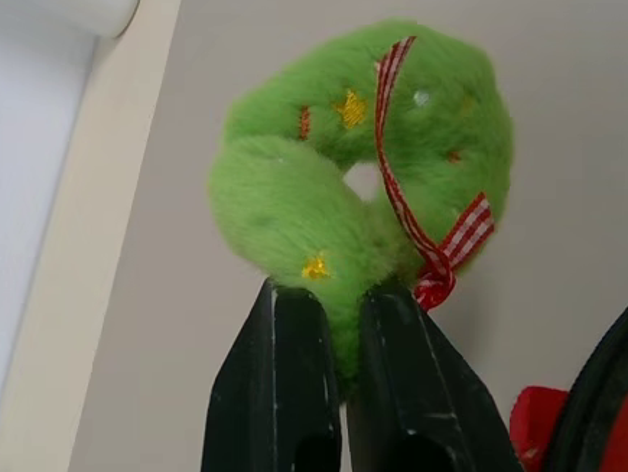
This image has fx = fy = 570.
Pixel (335, 62) or pixel (581, 471), farther from camera?

pixel (581, 471)

What's the z-distance of pixel (153, 116) from the camera?

453 millimetres

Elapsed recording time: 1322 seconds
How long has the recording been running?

1322 seconds

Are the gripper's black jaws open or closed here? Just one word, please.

Closed

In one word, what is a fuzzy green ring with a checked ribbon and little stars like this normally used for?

Decoration

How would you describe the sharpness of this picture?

Slightly soft and blurry

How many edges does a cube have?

12 edges

In this picture, how far from the camera is pixel (429, 241)?

98 millimetres

What is the depth value of the green pom-pom charm at pixel (309, 189)?

87 millimetres

